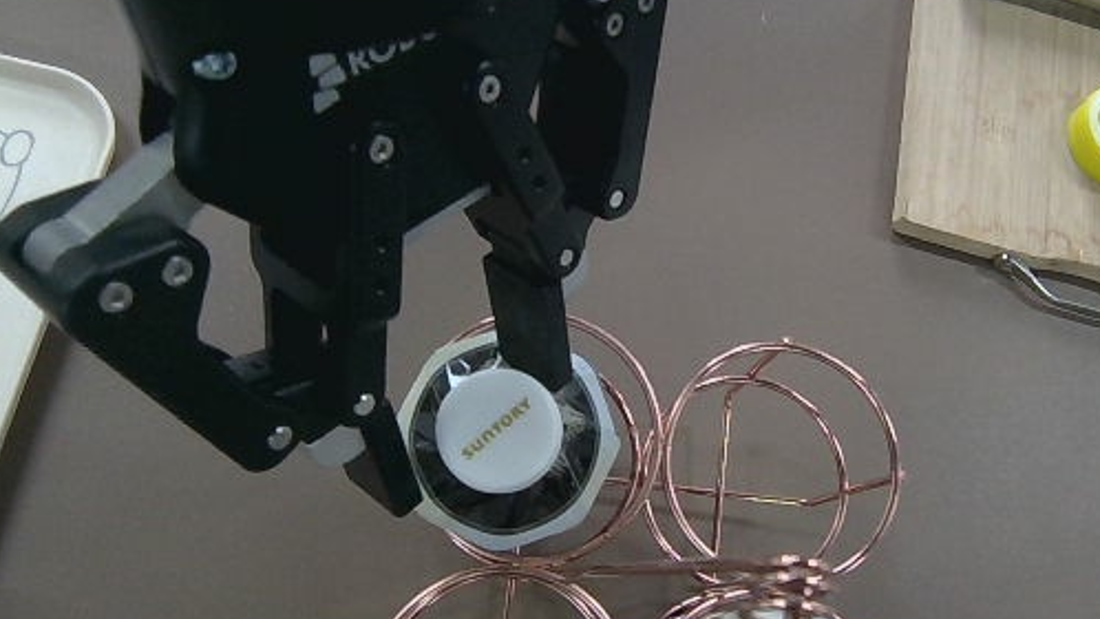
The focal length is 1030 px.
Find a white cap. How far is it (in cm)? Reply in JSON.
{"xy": [498, 421], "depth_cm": 30.9}
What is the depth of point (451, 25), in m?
0.194
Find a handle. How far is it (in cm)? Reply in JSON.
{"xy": [1008, 264], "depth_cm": 56.1}
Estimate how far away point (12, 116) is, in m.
0.462
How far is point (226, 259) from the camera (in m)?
0.467
